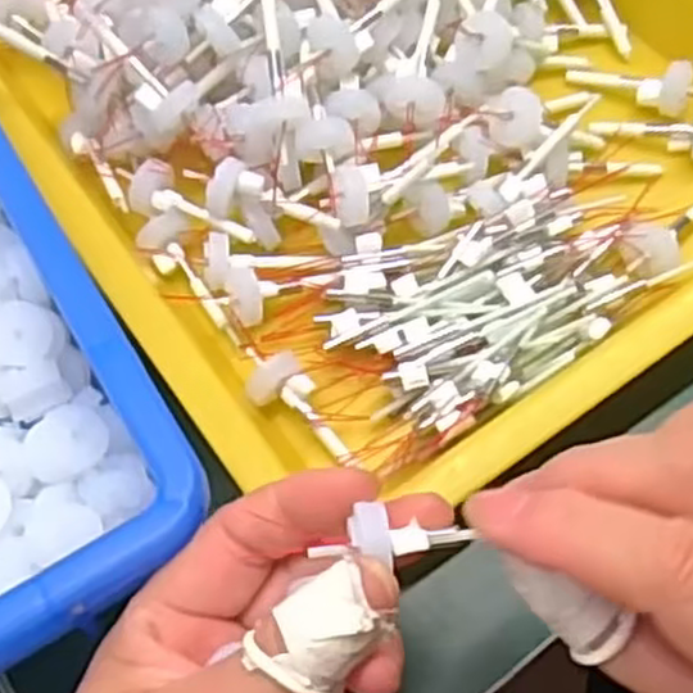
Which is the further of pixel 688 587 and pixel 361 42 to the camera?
pixel 361 42

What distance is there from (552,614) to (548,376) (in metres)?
0.103

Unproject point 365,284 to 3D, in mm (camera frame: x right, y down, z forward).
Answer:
(7, -21, 332)

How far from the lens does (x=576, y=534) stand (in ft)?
0.644

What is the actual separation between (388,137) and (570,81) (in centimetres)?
9.1

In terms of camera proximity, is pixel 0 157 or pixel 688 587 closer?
pixel 688 587

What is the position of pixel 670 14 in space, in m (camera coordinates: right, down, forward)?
(0.130, -0.133, 0.387)

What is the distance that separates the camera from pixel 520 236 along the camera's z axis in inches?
13.01

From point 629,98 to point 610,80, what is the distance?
0.035 ft

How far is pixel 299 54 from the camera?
343mm

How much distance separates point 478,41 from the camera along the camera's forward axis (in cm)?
35.3

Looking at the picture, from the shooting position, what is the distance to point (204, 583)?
9.55 inches

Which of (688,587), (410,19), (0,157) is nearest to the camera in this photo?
(688,587)

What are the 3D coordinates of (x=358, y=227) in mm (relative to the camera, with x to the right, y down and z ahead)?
(4, -41, 334)

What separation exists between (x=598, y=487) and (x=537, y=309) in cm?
12.1

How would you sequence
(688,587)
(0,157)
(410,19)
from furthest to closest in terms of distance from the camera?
(410,19) → (0,157) → (688,587)

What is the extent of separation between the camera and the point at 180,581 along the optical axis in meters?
0.245

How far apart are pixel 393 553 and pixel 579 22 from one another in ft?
0.876

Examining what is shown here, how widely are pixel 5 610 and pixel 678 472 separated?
165mm

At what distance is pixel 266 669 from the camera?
0.209 metres

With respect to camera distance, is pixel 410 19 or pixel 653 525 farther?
pixel 410 19

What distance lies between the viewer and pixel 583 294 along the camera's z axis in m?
0.327

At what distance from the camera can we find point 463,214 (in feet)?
1.141
